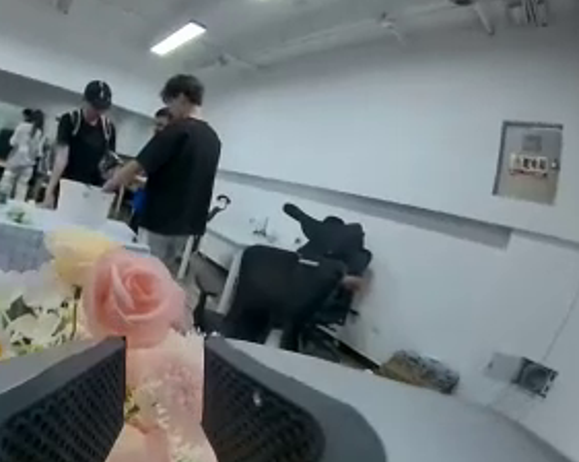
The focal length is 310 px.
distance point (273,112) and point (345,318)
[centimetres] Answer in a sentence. Point (273,112) and point (345,318) sit about 260.8 cm from each other.
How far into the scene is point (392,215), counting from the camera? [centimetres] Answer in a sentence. From the viewpoint of this photo, point (392,215) is 293.6 cm away.
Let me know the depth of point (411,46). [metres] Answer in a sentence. Point (411,46) has a depth from the camera of 2.777 m.
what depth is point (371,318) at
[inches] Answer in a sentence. Measured from the camera, point (371,318) is 116.4 in away.
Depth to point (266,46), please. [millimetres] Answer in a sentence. Point (266,46) has a depth from the camera of 3587 mm.
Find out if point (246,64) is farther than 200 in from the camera no
